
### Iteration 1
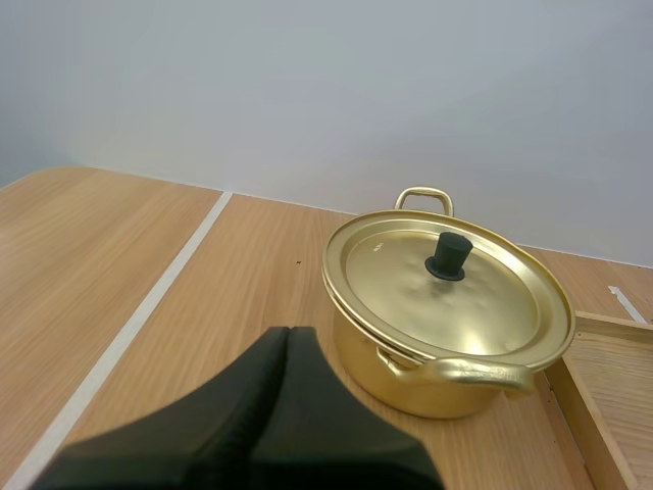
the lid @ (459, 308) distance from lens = 24 cm.
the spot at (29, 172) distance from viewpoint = 50 cm.

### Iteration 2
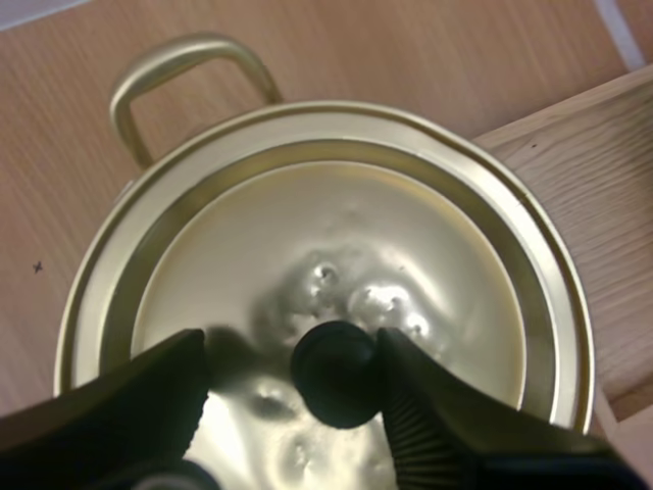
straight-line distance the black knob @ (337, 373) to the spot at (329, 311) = 2 cm.
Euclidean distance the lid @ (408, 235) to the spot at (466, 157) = 3 cm.
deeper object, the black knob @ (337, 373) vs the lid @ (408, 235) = The lid.
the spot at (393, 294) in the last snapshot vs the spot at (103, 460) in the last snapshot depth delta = 6 cm.

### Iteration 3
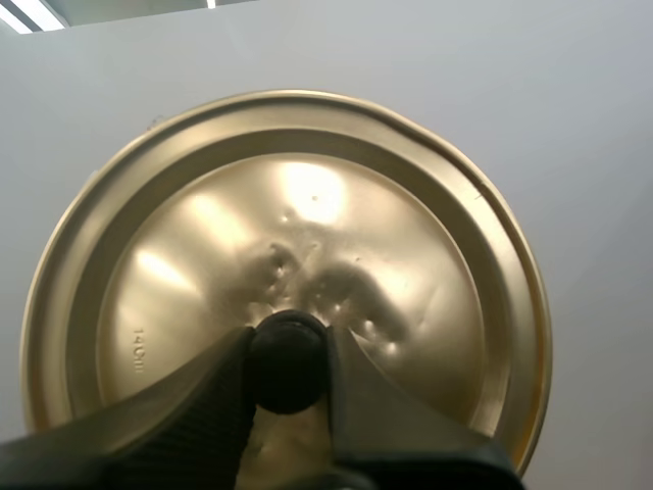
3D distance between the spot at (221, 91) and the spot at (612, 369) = 60 cm.
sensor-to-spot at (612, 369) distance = 54 cm.
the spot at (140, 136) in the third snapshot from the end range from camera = 46 cm.

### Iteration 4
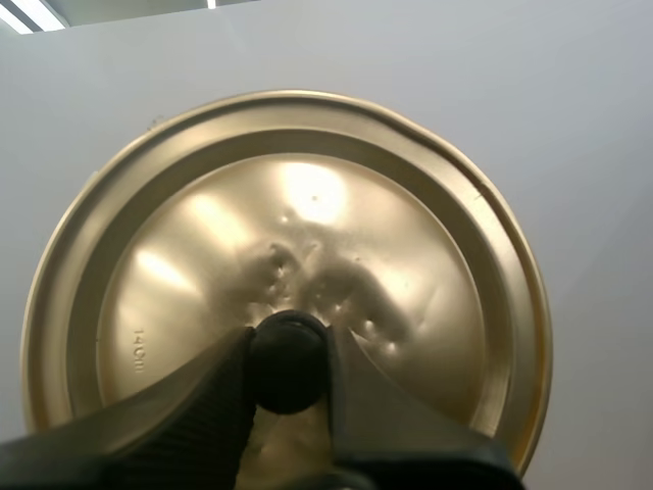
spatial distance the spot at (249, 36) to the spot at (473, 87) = 23 cm.
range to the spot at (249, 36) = 34 cm.
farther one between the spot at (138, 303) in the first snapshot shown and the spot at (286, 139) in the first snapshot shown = The spot at (286, 139) in the first snapshot shown.
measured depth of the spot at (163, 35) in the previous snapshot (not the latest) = 32 cm.
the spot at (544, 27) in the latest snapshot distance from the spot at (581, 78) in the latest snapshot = 8 cm.
